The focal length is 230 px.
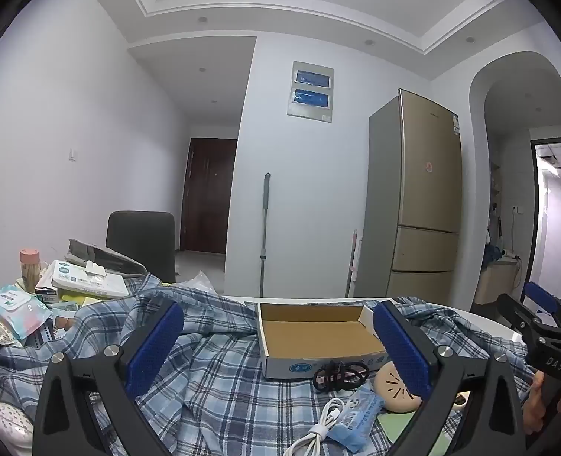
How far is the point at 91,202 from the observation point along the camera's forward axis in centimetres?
144.9

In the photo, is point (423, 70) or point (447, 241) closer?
point (447, 241)

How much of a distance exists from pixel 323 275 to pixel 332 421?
1.418 metres

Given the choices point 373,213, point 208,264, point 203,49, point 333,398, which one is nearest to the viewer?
point 333,398

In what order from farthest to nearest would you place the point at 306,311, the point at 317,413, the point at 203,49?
the point at 203,49 > the point at 306,311 > the point at 317,413

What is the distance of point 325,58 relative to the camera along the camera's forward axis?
57.53 inches

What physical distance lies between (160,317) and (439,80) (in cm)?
253.3

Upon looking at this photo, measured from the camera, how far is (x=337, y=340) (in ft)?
1.255

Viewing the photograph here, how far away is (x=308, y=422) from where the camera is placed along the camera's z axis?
18.7 centimetres

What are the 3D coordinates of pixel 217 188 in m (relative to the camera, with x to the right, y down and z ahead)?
(-1.140, -0.719, 4.002)

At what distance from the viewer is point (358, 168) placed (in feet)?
5.092

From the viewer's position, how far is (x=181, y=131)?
336.7 cm

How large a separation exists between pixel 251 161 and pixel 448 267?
148.3cm

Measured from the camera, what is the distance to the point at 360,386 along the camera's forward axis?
0.246m

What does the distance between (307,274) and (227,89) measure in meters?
2.491

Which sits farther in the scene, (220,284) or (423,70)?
(220,284)

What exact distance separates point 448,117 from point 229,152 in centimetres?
362.7

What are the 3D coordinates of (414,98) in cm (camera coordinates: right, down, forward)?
(80.5, -78.9, 103.8)

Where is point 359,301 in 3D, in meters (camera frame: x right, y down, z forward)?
(0.223, 0.206, 0.592)

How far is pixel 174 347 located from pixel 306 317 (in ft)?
0.907

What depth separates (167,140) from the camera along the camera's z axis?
114.94 inches

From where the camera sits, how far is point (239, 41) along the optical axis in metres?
1.492

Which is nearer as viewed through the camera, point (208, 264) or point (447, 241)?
point (447, 241)
